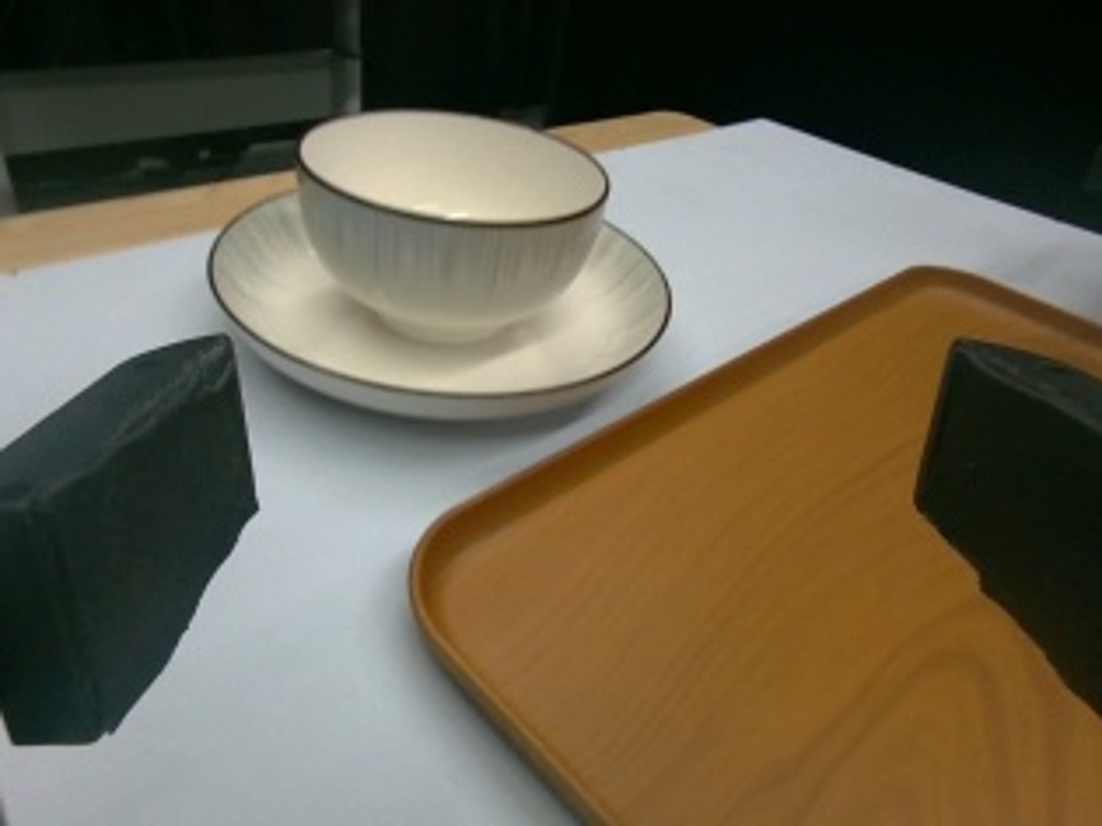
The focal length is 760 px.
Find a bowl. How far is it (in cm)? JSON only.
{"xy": [393, 169], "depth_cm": 32.6}
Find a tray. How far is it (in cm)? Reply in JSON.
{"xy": [708, 621], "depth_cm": 21.3}
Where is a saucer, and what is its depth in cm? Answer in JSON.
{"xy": [554, 348], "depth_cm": 30.9}
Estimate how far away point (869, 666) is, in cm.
20.7
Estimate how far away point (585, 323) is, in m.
0.327
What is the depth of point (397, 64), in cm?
231.4
